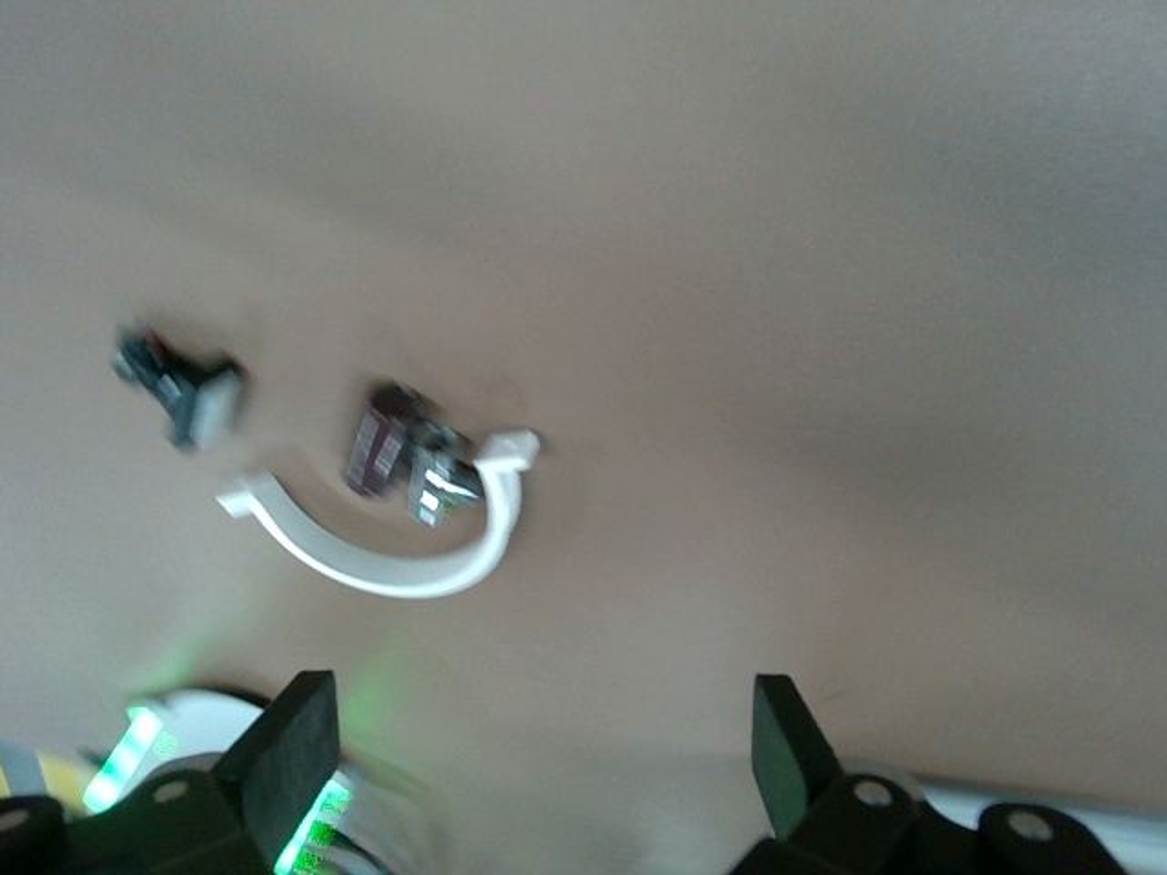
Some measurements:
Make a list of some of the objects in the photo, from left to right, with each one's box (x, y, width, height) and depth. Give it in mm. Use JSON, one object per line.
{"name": "white curved plastic piece", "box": [219, 430, 321, 170], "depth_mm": 367}
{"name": "small dark metallic part", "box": [346, 383, 79, 115], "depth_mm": 373}

